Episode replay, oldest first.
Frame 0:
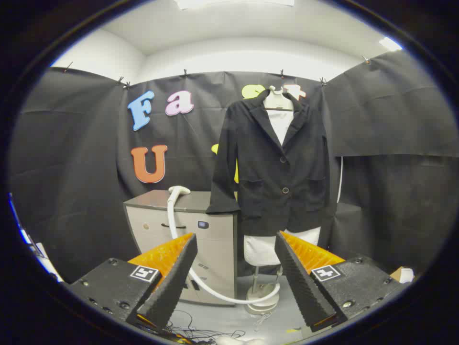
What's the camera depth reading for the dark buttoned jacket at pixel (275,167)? 55.0cm
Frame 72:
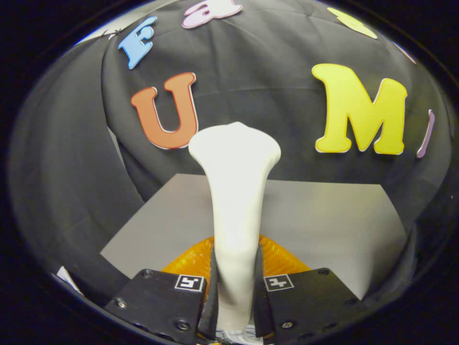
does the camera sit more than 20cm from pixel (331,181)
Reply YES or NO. YES
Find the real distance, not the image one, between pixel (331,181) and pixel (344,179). 5.5cm
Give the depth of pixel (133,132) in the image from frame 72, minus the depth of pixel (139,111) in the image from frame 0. -44.1cm
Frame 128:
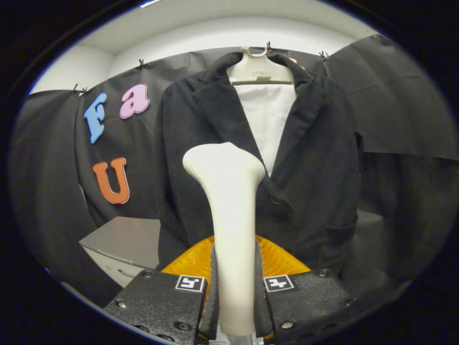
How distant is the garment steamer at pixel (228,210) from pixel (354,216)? 27.8cm
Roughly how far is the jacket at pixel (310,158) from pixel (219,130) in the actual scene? 15.9cm
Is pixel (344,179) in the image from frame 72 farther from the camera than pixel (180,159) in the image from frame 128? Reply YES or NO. YES
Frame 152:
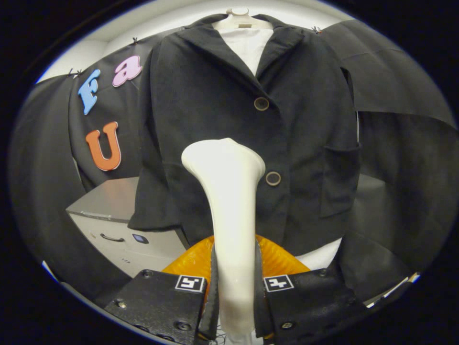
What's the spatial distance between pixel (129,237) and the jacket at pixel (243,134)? 38.9cm
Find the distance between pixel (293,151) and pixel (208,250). 20.0cm
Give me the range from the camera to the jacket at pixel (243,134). 21.6cm
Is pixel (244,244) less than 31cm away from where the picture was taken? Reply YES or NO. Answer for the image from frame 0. NO
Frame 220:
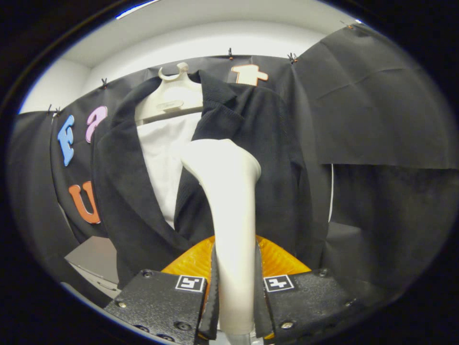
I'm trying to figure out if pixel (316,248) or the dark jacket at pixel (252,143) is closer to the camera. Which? the dark jacket at pixel (252,143)
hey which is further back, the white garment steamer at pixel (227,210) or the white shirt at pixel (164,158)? the white shirt
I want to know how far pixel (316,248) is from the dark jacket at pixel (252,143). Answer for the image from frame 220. 86.2cm
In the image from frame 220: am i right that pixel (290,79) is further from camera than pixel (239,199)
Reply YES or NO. YES
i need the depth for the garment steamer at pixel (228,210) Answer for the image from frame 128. 11.7cm
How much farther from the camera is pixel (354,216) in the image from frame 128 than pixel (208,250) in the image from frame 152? 11.0cm
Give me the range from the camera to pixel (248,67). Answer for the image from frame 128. 24.4cm
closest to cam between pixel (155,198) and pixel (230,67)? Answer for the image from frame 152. pixel (230,67)
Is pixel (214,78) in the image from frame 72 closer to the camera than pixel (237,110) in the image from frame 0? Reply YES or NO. YES
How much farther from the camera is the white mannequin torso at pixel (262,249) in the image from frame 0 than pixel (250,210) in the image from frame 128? 39.5cm
